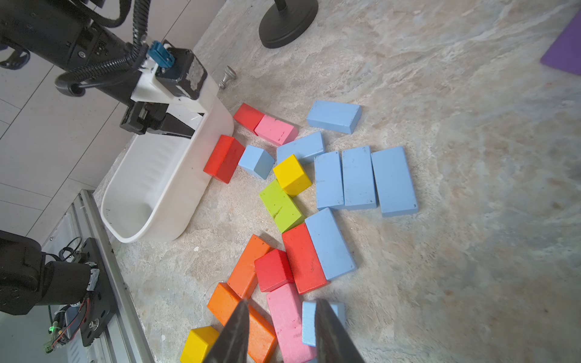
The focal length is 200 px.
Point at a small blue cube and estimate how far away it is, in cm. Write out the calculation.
Location: (257, 161)
Opposite edges: (251, 174), (263, 149)
Size in the image = √((263 − 251)² + (174 − 149)²) = 28 px
Real size ≈ 3.4 cm
Distance from the camera = focal length × real size ÷ size in the image = 200 × 3.4 ÷ 28 = 24.3 cm
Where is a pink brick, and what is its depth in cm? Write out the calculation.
Location: (279, 132)
Opposite edges: (271, 142), (281, 121)
Size in the image = √((281 − 271)² + (142 − 121)²) = 23 px
Real size ≈ 3.2 cm
Distance from the camera = focal length × real size ÷ size in the image = 200 × 3.2 ÷ 23 = 27.8 cm
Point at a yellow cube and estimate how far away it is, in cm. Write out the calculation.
Location: (293, 179)
Opposite edges: (281, 161), (301, 191)
Size in the image = √((301 − 281)² + (191 − 161)²) = 36 px
Real size ≈ 4.0 cm
Distance from the camera = focal length × real size ÷ size in the image = 200 × 4.0 ÷ 36 = 22.2 cm
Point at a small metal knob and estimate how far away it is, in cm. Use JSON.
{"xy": [231, 74], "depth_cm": 39.4}
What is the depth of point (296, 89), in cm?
31.9
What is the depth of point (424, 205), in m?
0.187
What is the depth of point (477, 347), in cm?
14.3
